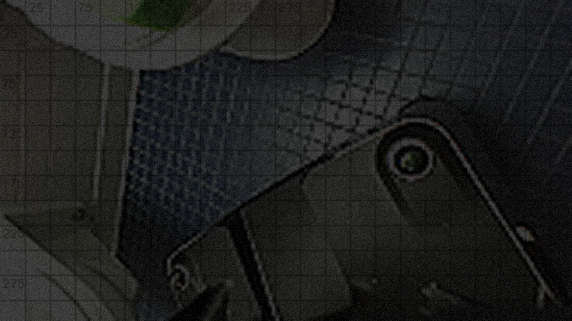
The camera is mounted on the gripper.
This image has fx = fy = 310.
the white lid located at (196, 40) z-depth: 41.8 cm
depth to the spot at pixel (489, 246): 37.4 cm
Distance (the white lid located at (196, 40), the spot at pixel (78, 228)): 96.7 cm
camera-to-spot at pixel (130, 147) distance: 112.8 cm
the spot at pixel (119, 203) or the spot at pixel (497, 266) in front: the spot at pixel (497, 266)
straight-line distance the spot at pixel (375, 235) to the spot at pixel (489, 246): 13.8 cm
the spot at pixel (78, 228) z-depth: 104.8 cm
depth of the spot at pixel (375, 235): 44.2 cm
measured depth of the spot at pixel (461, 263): 39.0 cm
